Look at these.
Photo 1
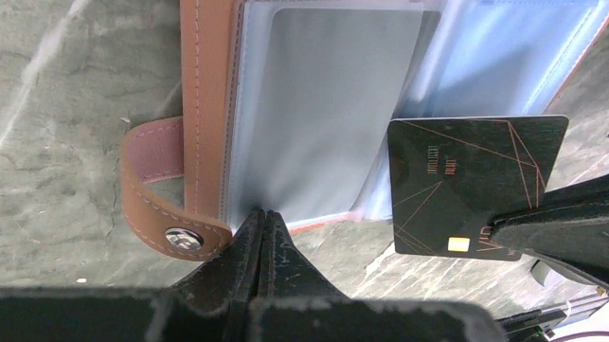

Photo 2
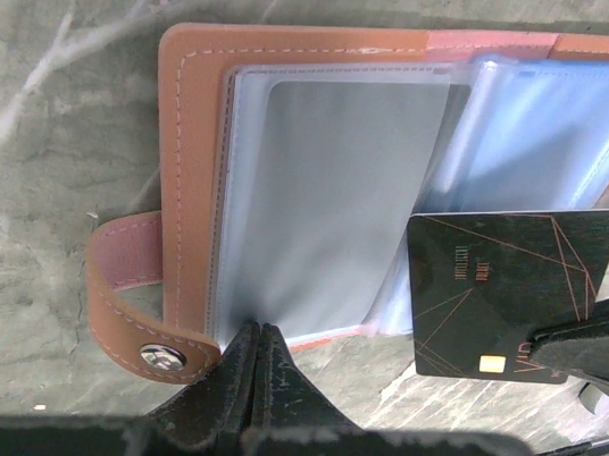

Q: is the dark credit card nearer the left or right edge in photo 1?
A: right
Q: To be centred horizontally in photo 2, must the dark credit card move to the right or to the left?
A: left
